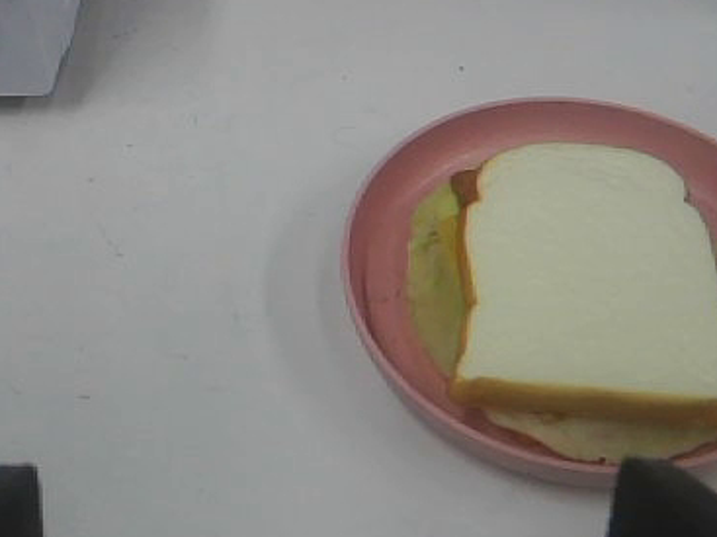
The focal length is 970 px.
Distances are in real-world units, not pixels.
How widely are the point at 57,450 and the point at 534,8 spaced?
385 mm

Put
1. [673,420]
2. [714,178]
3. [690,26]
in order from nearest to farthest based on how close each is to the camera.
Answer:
[673,420], [714,178], [690,26]

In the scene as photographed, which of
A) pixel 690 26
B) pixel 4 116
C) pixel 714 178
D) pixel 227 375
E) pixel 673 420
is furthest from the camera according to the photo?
pixel 690 26

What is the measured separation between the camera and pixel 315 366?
0.42m

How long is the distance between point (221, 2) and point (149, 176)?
0.507 feet

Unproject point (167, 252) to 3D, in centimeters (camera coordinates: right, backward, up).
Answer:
(-9.2, -46.5, 0.8)

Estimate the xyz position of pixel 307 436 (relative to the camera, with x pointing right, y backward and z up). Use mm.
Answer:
(-21, -401, -69)

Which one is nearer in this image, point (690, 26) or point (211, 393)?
point (211, 393)

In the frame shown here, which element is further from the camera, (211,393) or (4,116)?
(4,116)

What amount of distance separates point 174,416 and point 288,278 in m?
0.09

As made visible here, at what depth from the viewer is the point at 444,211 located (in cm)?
44.1

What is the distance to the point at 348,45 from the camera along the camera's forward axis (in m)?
0.57

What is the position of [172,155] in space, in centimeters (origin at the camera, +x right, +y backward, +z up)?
(-9.7, -50.9, 5.9)

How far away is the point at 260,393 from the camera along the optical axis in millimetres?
414

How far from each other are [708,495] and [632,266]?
296mm

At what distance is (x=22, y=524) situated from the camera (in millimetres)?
110

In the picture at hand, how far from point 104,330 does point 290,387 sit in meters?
0.09

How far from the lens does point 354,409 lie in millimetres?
409

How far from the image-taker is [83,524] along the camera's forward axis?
374mm

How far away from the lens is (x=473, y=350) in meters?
0.37

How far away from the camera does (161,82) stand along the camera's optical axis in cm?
54.8

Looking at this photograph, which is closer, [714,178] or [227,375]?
[227,375]

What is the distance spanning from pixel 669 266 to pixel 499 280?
68mm
